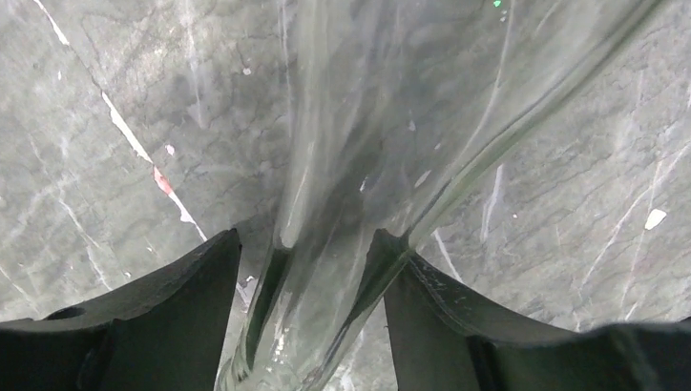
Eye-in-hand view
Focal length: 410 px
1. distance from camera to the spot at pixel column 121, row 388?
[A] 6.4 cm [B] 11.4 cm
A
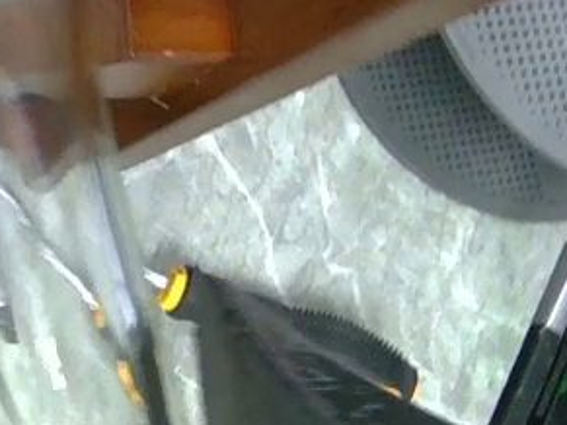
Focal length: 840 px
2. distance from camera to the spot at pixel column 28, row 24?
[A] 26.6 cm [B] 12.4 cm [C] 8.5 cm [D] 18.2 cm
B
